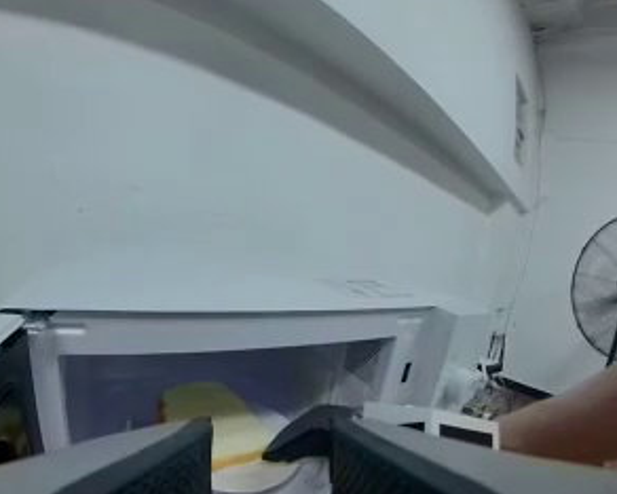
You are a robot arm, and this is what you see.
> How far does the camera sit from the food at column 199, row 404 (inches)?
The food at column 199, row 404 sits about 13.5 inches away.
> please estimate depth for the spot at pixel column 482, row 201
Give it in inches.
Around 76.7 inches.
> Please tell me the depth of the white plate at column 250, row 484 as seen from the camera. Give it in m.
It's 0.263 metres away.
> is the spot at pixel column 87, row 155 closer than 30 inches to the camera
yes
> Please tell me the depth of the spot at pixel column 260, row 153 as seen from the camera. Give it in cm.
70.6 centimetres.
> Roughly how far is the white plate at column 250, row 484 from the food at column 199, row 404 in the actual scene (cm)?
About 11.8 centimetres.
